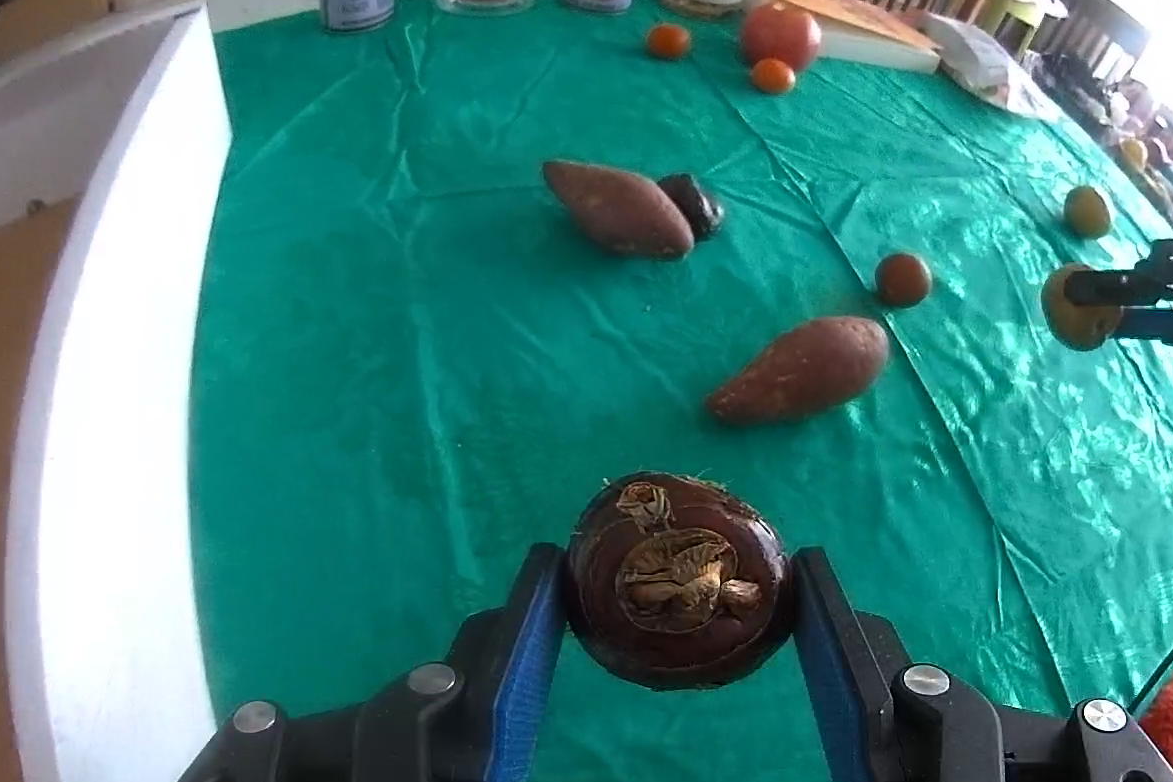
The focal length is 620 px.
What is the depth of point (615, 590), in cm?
10.3
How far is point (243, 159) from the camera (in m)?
0.282
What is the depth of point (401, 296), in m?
0.260
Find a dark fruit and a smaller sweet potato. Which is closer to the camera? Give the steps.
Dark fruit: at (679, 573), depth ≈ 10.2 cm
Smaller sweet potato: at (818, 366), depth ≈ 25.3 cm
Comparison: 10.2 < 25.3
Answer: dark fruit
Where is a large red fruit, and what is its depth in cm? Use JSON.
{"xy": [779, 32], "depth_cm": 43.2}
